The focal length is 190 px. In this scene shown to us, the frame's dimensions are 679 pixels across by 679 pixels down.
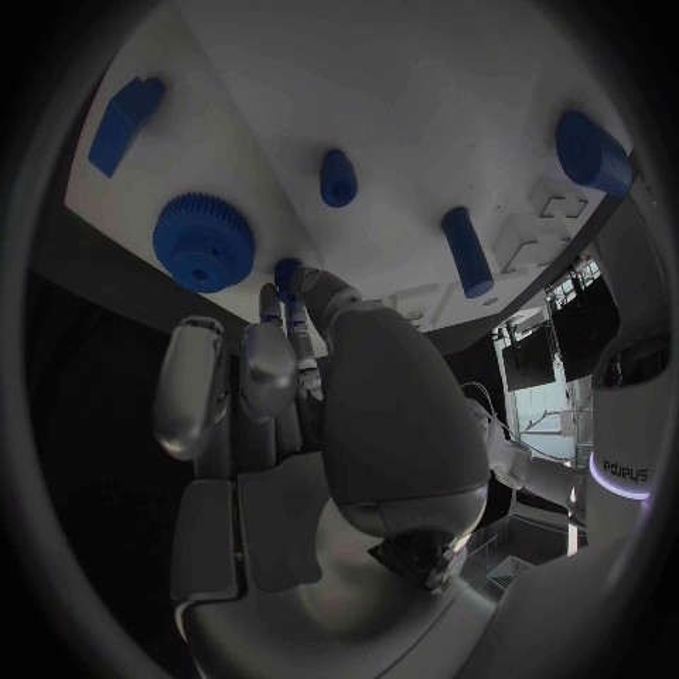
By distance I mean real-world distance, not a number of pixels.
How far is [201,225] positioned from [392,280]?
151mm

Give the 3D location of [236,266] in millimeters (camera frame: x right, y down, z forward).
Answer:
(-59, -35, 103)

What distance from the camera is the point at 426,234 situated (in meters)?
0.098

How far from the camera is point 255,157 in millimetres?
63

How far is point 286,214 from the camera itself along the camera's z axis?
0.306 ft

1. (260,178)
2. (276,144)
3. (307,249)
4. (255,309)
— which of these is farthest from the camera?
(255,309)

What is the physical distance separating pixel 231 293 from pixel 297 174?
0.380ft

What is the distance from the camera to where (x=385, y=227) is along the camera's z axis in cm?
9.3

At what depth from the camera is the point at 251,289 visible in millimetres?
149

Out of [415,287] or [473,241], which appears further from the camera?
[415,287]

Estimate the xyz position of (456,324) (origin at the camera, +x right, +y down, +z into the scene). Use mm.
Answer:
(224, -21, 310)

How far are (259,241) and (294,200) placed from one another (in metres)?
0.044

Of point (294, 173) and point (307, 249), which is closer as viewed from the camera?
point (294, 173)

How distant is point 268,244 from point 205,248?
0.041 meters

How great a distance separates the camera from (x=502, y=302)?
0.766 feet

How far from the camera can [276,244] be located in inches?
4.39

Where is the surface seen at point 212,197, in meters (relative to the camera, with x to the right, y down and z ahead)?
(-0.061, -0.057, 0.073)

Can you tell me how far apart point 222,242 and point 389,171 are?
85 millimetres

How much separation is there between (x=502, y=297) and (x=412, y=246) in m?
0.225

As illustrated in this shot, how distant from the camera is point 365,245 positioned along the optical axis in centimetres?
10.6

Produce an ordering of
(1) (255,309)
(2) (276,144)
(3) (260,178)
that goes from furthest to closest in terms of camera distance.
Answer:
(1) (255,309)
(3) (260,178)
(2) (276,144)

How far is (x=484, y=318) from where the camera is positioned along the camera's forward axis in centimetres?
31.3

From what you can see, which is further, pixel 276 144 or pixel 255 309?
pixel 255 309
